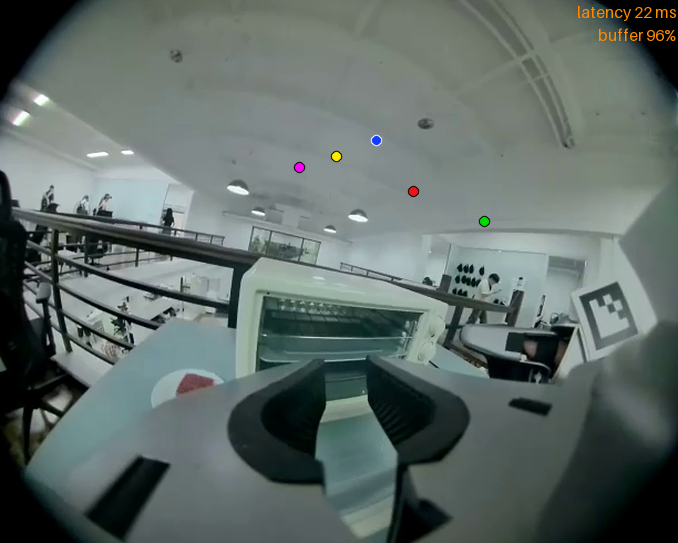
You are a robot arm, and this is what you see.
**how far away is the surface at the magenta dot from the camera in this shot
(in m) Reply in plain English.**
Around 3.74 m.

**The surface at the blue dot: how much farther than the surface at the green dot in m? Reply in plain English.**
Looks like 0.48 m.

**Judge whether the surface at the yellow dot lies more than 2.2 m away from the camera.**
yes

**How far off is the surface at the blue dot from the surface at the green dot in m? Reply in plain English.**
2.43 m or so.

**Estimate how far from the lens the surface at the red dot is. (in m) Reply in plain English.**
I'd say 3.79 m.

